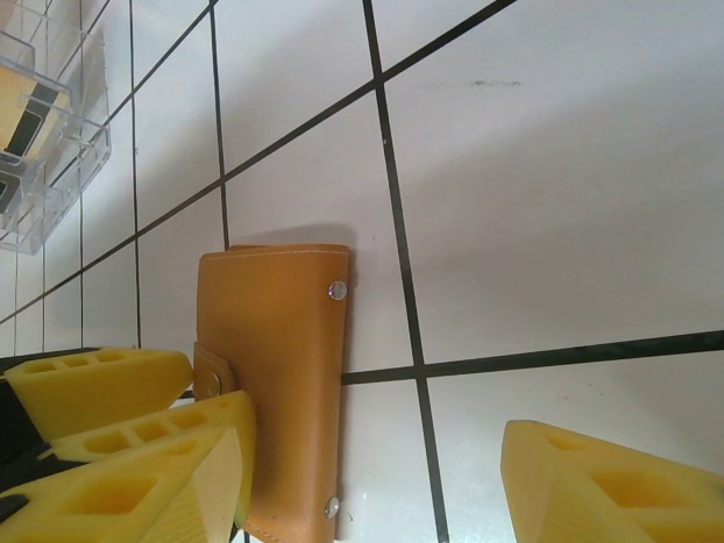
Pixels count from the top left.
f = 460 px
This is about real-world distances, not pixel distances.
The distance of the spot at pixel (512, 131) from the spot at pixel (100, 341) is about three hundred three millimetres.
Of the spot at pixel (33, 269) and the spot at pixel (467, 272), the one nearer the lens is the spot at pixel (467, 272).
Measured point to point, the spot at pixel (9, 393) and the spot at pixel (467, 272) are one hundred fifty-three millimetres apart.
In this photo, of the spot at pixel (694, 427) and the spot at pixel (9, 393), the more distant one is the spot at pixel (9, 393).
